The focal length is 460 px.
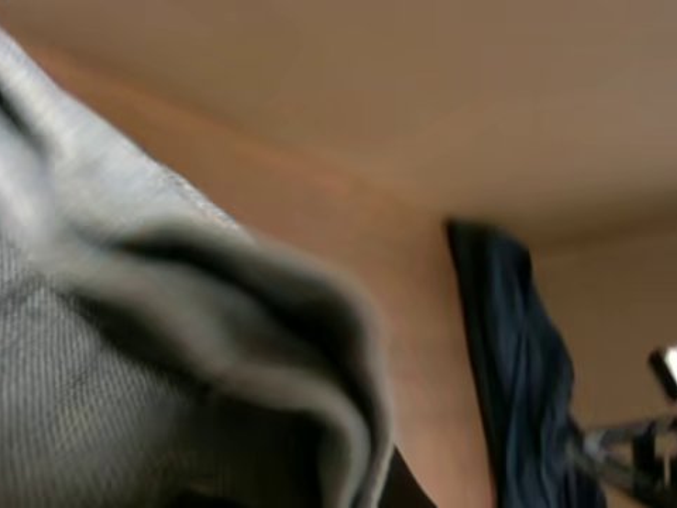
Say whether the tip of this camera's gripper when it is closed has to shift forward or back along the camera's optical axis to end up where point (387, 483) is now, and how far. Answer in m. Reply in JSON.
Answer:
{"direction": "back", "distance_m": 0.033}

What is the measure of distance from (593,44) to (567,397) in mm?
507

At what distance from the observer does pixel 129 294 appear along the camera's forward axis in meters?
0.22

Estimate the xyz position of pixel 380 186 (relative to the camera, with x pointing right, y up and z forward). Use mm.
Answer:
(51, 82, 562)

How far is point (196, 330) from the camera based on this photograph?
0.729 ft

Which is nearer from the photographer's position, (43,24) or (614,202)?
(43,24)

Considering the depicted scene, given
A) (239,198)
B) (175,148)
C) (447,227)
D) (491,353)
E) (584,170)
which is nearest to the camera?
(175,148)

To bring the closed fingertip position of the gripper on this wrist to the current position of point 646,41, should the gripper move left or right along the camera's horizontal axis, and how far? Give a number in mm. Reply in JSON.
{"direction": "right", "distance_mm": 241}

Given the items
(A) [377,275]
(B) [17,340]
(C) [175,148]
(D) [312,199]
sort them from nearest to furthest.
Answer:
(B) [17,340]
(C) [175,148]
(D) [312,199]
(A) [377,275]

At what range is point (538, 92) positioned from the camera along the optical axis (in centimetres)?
40.4

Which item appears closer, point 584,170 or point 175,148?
point 175,148

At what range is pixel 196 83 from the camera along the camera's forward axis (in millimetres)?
349

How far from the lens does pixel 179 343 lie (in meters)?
0.22

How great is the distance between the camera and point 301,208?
17.78 inches

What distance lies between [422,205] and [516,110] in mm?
213

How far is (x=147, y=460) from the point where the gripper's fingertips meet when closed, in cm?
14.3

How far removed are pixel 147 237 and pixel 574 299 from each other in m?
0.79

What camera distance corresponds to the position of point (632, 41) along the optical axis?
0.35 metres

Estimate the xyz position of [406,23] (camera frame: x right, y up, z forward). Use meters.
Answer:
(0.046, 0.157, 0.311)

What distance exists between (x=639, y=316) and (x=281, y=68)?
0.72m

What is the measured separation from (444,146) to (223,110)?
8.95 inches

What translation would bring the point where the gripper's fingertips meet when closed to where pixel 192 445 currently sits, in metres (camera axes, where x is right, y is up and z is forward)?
(-0.062, -0.052, 0.108)

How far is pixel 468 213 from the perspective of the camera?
0.66 metres

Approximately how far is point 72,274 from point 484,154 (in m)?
0.42

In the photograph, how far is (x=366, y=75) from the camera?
0.36 m

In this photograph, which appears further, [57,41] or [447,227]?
[447,227]

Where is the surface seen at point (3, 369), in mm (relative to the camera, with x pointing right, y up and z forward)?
(-147, -50, 195)
